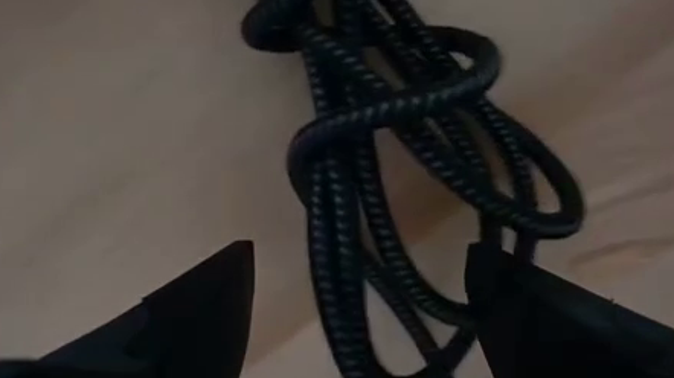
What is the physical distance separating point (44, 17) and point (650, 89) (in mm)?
167

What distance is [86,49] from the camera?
134 mm

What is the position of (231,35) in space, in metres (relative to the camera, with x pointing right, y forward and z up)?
(-0.029, 0.133, 0.042)

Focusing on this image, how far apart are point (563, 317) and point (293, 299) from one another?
0.09 meters

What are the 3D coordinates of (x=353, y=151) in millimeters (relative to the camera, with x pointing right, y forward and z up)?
(3, 106, 8)

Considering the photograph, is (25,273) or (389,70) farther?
(25,273)

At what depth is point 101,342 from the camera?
0.203 feet

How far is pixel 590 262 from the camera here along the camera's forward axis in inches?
5.74

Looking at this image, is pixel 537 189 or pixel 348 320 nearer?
pixel 348 320

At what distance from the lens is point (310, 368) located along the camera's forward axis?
0.15m

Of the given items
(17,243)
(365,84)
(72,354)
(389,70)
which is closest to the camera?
(72,354)

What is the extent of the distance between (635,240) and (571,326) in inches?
3.58

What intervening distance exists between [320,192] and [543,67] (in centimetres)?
7.4

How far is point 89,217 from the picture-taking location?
14.4 cm

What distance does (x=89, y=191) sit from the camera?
5.59 inches

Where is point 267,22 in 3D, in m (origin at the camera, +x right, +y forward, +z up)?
(-0.014, 0.101, 0.034)

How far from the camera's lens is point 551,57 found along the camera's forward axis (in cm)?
13.3

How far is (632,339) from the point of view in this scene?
6.5 cm

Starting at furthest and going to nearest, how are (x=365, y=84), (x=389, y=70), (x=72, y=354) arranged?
(x=389, y=70), (x=365, y=84), (x=72, y=354)

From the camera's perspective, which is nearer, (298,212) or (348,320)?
(348,320)

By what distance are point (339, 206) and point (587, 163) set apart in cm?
7.9

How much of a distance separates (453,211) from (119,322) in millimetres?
99

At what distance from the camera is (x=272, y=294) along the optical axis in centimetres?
14.8
